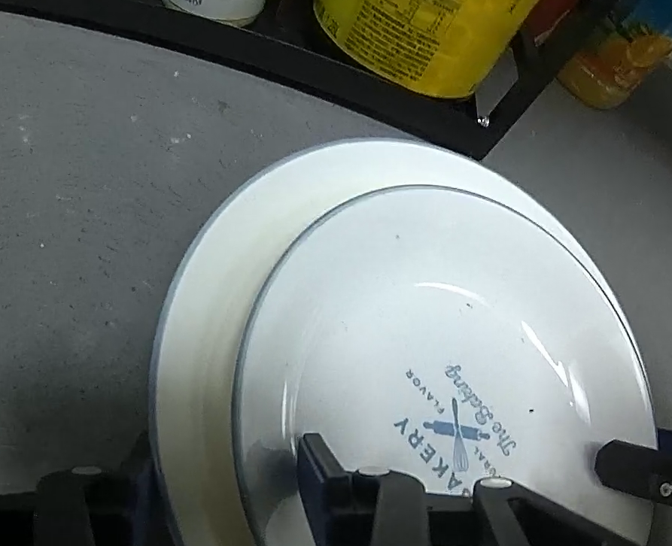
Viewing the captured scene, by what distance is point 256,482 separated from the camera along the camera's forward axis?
0.445ft

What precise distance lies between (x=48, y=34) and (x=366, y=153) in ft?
0.55

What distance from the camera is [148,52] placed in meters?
0.24

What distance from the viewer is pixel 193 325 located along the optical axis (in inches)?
5.49

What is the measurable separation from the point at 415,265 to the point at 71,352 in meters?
0.12

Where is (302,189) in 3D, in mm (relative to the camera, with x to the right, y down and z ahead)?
(-10, -26, 173)

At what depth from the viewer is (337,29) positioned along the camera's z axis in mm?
246

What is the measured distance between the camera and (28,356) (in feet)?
0.53

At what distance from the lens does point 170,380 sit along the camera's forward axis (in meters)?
0.13

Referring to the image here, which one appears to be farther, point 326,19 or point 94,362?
point 326,19

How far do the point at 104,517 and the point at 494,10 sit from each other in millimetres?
230

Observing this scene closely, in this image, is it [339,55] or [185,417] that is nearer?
[185,417]

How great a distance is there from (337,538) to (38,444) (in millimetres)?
106

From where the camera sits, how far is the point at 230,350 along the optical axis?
0.476 feet

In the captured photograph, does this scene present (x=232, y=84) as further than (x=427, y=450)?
Yes

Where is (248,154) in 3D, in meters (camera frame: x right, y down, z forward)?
(-0.036, -0.051, 0.234)

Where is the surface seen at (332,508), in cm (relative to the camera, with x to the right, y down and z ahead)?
(0.0, 4.5, 10.2)

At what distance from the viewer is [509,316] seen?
0.685 ft

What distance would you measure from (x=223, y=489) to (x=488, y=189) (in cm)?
14.5

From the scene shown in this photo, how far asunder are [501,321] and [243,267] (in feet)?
0.35

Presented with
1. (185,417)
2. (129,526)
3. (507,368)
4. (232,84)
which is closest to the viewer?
(129,526)

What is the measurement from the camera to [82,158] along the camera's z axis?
7.98 inches

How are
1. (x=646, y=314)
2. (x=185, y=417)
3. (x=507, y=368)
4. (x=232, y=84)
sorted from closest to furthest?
(x=185, y=417)
(x=507, y=368)
(x=232, y=84)
(x=646, y=314)
